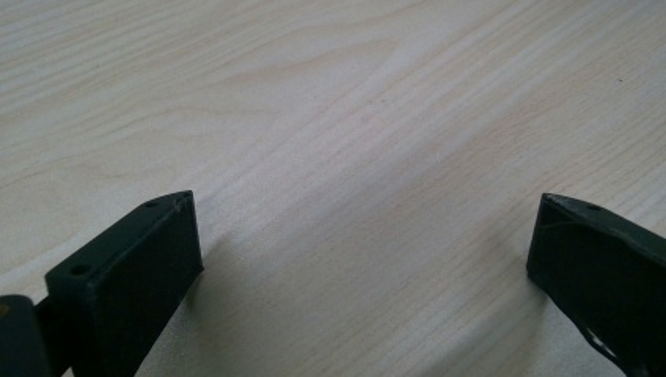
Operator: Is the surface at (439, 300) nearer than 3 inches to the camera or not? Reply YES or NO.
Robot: NO
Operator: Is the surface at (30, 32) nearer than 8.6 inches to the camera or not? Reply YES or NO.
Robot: YES
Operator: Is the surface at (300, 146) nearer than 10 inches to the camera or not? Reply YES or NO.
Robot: YES
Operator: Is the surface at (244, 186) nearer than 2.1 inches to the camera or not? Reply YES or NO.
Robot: NO
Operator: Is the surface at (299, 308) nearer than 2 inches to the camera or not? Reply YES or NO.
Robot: NO
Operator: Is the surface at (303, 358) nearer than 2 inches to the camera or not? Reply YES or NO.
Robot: NO
